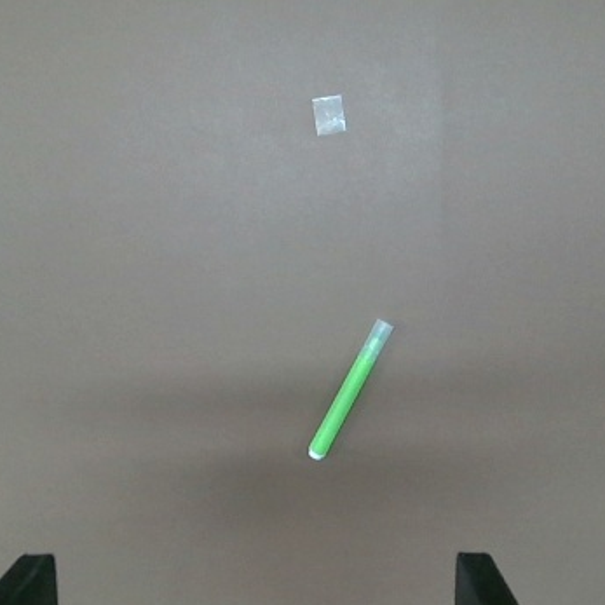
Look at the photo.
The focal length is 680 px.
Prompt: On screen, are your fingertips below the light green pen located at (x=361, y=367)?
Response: Yes.

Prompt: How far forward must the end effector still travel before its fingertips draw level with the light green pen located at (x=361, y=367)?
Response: I'd say 40.0 cm.

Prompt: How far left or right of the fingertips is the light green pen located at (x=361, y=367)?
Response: Maybe 6.1 cm right.

